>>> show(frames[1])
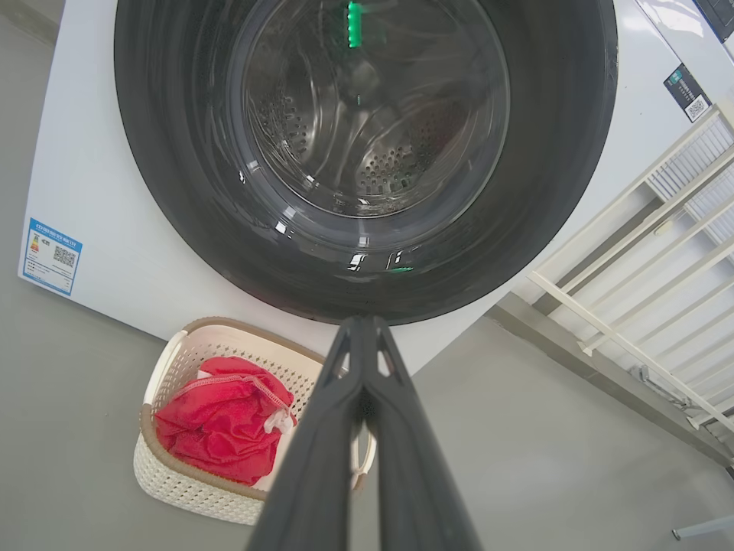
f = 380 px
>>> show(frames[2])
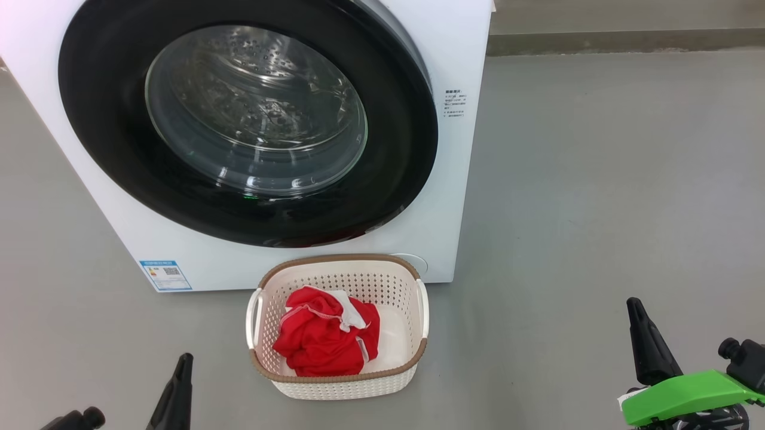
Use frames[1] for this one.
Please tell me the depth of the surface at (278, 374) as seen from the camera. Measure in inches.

Maybe 23.0in.

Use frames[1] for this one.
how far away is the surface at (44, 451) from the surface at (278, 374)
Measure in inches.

Somewhere around 11.5in.

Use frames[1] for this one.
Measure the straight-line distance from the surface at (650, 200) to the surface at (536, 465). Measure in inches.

approx 43.4in

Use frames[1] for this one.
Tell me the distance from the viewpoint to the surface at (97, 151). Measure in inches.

Estimated at 16.0in.

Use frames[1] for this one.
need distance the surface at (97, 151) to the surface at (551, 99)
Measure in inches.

I get 19.1in.

